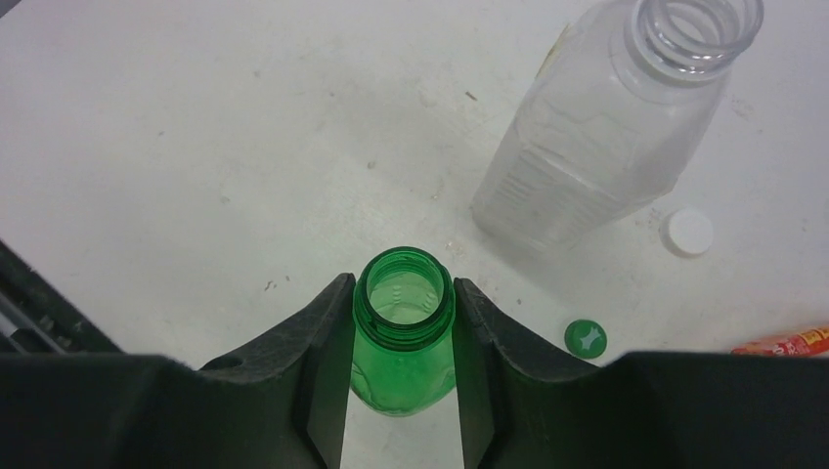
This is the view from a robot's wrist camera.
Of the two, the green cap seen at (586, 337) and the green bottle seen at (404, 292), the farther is the green cap.
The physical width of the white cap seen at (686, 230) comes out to 4.3 cm.
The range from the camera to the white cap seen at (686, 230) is 34.6 cm.
